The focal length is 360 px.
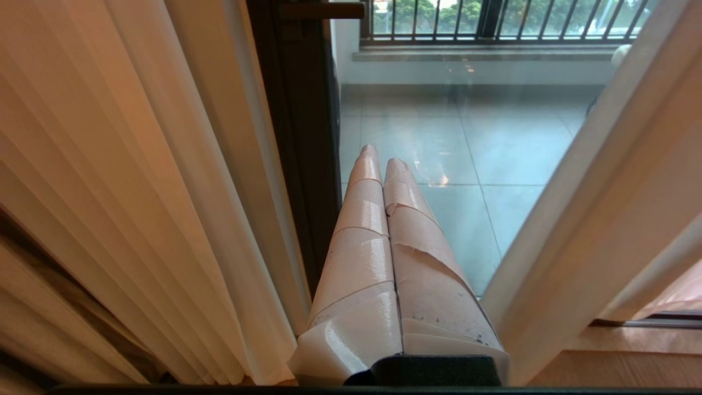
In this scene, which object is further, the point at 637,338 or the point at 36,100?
the point at 637,338

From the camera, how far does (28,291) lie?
0.620m

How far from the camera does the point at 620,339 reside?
1.150 meters

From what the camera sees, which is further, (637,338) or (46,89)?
(637,338)

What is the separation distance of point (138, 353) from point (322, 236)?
532mm

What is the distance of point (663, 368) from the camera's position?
1091mm

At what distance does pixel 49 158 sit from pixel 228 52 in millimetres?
264

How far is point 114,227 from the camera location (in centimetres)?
53.7

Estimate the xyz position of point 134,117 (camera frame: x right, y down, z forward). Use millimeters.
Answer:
(-239, -96, 392)

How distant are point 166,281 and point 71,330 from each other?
287 mm

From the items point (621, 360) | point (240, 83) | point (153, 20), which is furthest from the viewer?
point (621, 360)

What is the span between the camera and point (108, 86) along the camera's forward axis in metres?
0.366

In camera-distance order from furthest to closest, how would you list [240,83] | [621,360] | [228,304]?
[621,360]
[228,304]
[240,83]

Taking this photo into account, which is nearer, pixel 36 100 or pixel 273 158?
pixel 36 100

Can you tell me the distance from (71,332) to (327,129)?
26.28 inches

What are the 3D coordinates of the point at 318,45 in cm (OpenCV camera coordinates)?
(-4.6, -23.9, 53.3)

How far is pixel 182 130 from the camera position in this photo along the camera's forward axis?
42.5 cm

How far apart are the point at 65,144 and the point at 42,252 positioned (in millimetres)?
282

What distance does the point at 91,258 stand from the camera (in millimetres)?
596

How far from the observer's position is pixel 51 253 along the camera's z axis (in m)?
0.580

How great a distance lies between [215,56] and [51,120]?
20.1 centimetres

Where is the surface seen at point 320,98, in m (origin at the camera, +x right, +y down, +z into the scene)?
(-0.049, -0.177, 0.596)

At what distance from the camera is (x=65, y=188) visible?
0.485 metres
